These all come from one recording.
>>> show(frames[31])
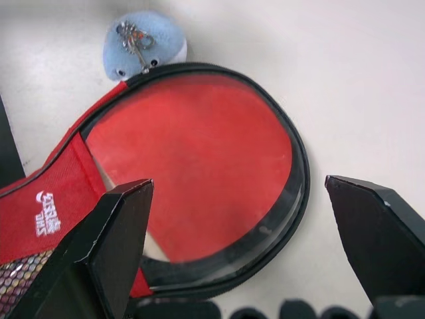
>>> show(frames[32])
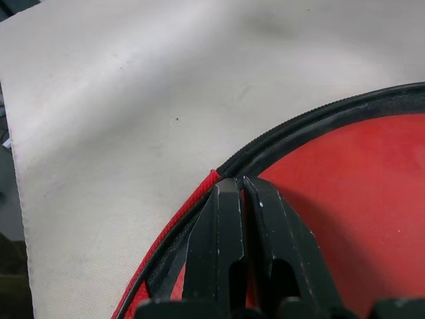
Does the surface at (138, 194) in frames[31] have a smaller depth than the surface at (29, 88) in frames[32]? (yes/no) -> Yes
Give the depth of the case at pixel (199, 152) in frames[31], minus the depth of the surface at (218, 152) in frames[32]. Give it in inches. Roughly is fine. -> 3 in
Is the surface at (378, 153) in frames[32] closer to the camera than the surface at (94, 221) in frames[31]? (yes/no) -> No
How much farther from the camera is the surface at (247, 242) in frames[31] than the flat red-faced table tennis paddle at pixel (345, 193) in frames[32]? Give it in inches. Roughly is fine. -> 4 in
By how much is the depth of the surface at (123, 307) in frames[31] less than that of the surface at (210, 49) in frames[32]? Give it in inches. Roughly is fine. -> 6 in
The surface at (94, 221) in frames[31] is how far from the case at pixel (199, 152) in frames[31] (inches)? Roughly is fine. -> 6 in
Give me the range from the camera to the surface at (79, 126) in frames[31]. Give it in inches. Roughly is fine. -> 9 in
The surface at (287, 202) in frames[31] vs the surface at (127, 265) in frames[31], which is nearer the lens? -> The surface at (127, 265) in frames[31]
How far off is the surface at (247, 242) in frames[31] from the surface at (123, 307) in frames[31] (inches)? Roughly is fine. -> 5 in
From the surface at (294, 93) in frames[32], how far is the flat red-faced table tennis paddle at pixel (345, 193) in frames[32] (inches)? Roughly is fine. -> 3 in
